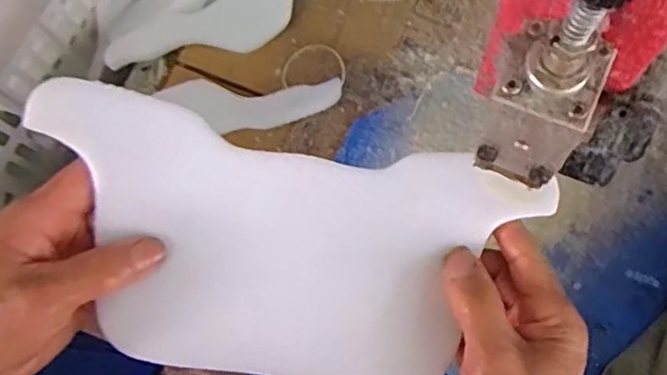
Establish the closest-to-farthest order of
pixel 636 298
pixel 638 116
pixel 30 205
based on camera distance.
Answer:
1. pixel 638 116
2. pixel 30 205
3. pixel 636 298

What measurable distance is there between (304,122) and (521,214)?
26.9 cm

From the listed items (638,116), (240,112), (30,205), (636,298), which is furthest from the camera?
(240,112)

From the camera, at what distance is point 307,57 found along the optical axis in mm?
576

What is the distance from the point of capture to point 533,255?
1.038 ft

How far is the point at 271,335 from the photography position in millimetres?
327

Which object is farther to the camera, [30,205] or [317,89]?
[317,89]

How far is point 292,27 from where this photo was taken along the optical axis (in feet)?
1.920

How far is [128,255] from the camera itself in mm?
320

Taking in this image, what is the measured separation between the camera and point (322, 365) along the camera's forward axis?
1.066 ft

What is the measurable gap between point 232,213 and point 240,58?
0.276 m

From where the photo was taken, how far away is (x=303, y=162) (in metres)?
0.332

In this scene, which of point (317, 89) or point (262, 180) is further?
point (317, 89)

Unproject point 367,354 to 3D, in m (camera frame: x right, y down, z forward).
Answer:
(0.018, 0.088, 0.324)

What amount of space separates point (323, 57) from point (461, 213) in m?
0.292

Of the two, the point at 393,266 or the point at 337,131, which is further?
the point at 337,131

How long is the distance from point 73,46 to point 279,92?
0.202 metres

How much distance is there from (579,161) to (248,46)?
38.0 centimetres

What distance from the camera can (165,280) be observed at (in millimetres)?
332

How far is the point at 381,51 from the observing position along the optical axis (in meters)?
0.570

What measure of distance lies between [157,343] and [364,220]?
12.6cm

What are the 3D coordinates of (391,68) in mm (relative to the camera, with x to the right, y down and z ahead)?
(53, -107, 562)

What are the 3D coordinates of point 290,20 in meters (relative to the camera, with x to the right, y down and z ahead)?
(-0.038, -0.152, 0.583)
